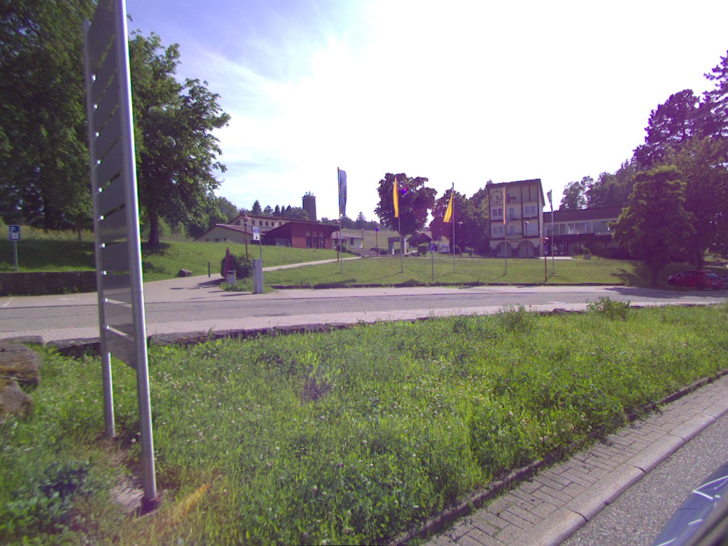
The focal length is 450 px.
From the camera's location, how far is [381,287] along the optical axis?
27984 millimetres

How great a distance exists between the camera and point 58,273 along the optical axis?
744 inches

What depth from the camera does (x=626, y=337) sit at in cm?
790

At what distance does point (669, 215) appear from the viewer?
143 feet

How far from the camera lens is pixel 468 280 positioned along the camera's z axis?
1315 inches

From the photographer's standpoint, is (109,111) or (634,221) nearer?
(109,111)

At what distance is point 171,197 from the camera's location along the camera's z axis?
26.9 metres

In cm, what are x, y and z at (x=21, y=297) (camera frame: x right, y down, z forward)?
(-1307, 91, 1668)

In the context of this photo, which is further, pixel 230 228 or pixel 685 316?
pixel 230 228

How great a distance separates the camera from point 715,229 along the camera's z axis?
4116cm

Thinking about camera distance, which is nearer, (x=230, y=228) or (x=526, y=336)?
(x=526, y=336)

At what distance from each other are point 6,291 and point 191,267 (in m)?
13.0

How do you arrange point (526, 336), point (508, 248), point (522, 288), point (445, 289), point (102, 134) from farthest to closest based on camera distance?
point (508, 248) > point (522, 288) > point (445, 289) > point (526, 336) > point (102, 134)

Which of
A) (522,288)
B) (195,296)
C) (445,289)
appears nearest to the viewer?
(195,296)

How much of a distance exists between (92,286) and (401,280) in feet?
60.3

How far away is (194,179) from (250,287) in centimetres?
1237

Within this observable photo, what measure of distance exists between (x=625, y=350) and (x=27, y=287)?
69.3ft

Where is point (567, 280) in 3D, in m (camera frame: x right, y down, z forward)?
(16.08, 0.61, 36.62)

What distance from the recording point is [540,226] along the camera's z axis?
75599 mm

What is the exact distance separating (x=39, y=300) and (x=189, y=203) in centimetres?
1481

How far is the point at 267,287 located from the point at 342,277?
28.2ft

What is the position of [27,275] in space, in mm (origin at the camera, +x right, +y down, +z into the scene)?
(-13978, 90, 18149)

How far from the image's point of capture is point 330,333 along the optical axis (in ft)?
21.5
